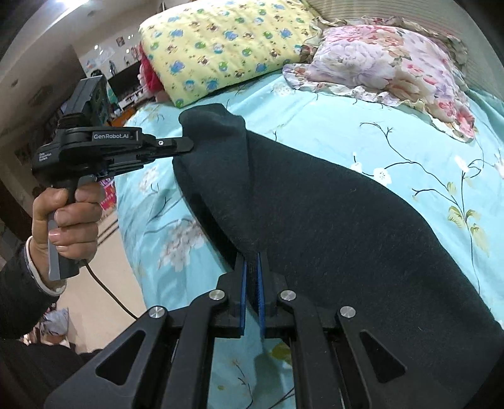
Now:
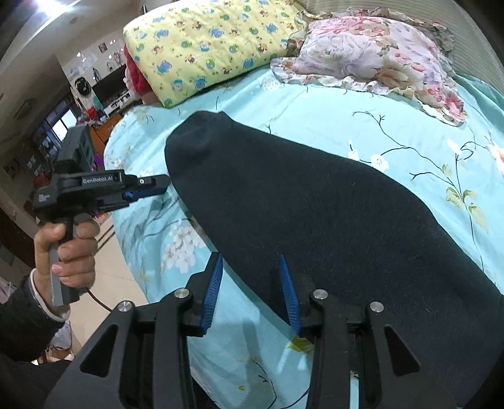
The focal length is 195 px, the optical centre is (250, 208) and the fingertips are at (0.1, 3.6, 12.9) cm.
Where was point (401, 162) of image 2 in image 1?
[404, 177]
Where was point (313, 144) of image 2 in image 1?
[318, 154]
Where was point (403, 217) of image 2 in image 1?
[401, 229]
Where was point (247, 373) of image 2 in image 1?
[227, 375]
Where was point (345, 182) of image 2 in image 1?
[345, 189]
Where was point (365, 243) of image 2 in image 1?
[362, 252]
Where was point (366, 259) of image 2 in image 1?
[362, 270]
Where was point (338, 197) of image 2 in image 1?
[337, 202]
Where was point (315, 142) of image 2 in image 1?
[320, 152]
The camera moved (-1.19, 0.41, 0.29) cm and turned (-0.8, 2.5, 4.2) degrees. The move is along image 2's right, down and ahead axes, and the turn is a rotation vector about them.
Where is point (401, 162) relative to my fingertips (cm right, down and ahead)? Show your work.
Same point in image 1: (404, 177)
Lens distortion: too large to triangulate
Depth ≈ 18.5 cm
Right of the camera ≈ 19.0 cm
Down from the camera ≈ -5.8 cm
From the fingertips = (right, down, depth) - fingertips = (19.0, -5.8, 18.5) - (0.1, 3.6, 12.9) = (18.9, -9.4, 5.6) cm
Is that point where the fingertips would close? no
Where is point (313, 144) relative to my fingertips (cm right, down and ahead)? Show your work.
Same point in image 1: (318, 154)
Lens distortion: small
Without the rotation = (318, 154) rotated by (0.8, -2.5, -4.2) degrees = (305, 147)
Parallax in x = 305 - 313 = -8 px, too small to triangulate
Depth ≈ 24.8 cm
Right of the camera ≈ 8.7 cm
Down from the camera ≈ -8.7 cm
From the fingertips = (right, down, depth) - fingertips = (8.7, -8.7, 24.8) - (0.1, 3.6, 12.9) = (8.6, -12.3, 11.9) cm
Is that point where the fingertips would close? no
